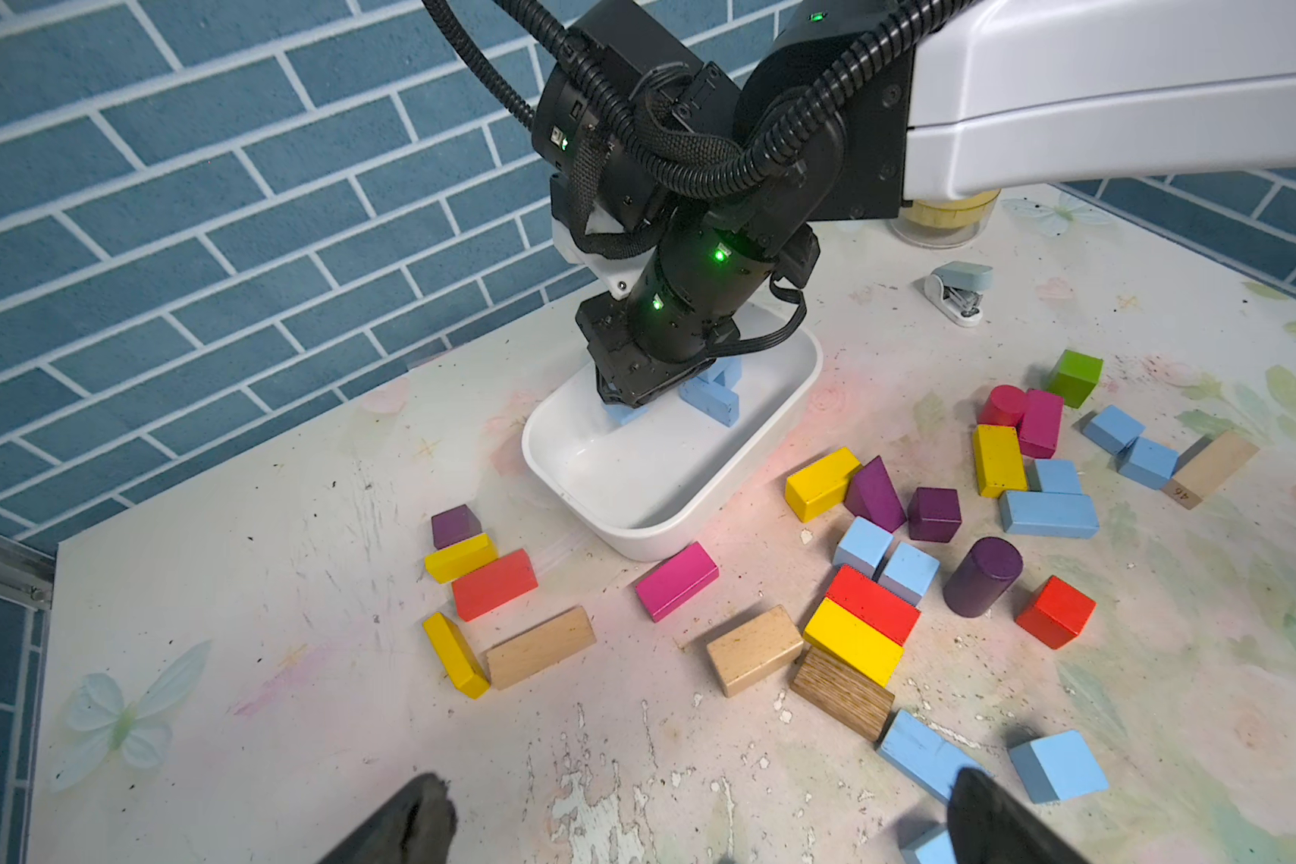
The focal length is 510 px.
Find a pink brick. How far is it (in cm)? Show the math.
Location: (689, 570)
Opposite edges: (644, 605), (709, 556)
Span in pixels = √((709 − 644)² + (605 − 556)²) = 81 px
Physical span ≈ 5.8 cm
Depth = focal length × physical span ÷ span in pixels = 510 × 5.8 ÷ 81 = 36.5 cm
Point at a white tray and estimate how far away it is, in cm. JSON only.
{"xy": [644, 479], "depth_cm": 44.3}
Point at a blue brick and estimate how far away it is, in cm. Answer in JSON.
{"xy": [305, 219], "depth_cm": 43.5}
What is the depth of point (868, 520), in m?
0.374
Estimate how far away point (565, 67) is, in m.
0.204
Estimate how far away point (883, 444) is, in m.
0.444
